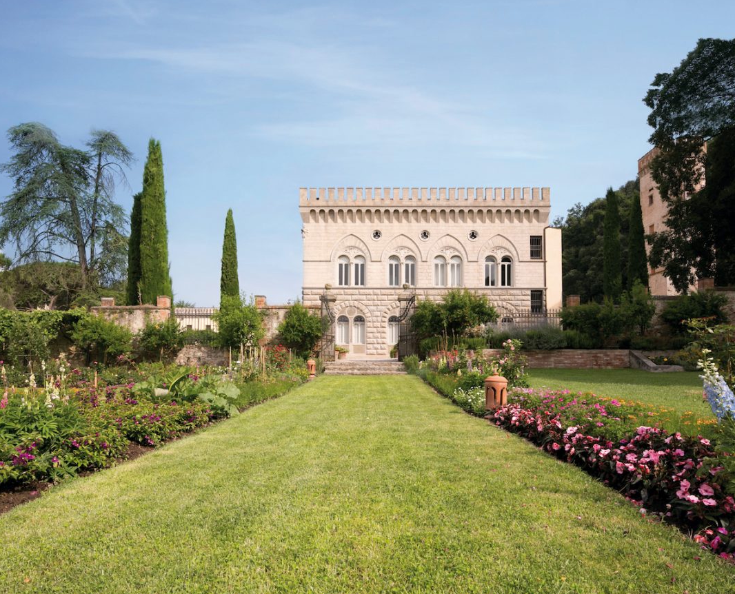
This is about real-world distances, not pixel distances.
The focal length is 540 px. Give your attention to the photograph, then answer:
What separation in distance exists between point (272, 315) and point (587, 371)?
11.0 m

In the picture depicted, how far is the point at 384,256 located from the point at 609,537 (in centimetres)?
2559

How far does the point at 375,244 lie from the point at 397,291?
112 inches

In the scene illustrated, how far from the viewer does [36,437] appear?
4.86 metres

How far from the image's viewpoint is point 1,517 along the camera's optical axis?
3.96 metres

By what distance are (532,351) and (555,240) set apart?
13092 mm

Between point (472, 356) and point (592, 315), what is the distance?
532 cm

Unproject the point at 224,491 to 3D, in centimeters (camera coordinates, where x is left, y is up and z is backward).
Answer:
(115, -156, -432)

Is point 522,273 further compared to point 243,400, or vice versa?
point 522,273

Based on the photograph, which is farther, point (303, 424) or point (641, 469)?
point (303, 424)

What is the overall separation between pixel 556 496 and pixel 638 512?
57cm

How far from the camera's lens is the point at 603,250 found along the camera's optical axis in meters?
29.5

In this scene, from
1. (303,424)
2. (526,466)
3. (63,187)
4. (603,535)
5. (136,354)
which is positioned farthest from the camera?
(63,187)

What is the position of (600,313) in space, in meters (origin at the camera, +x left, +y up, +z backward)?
(-8.03, -0.58, -18.60)

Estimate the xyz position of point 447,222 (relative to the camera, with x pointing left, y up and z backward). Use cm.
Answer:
(-425, 395, -2879)

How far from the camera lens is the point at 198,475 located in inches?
191

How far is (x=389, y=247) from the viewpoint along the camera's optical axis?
1132 inches

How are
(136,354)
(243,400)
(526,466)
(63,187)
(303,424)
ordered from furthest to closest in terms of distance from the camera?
(63,187)
(136,354)
(243,400)
(303,424)
(526,466)

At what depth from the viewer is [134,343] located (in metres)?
18.3

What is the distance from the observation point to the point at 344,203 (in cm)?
2870

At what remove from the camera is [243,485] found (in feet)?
14.8

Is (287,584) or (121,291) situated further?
(121,291)

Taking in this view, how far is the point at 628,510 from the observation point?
3.81 m
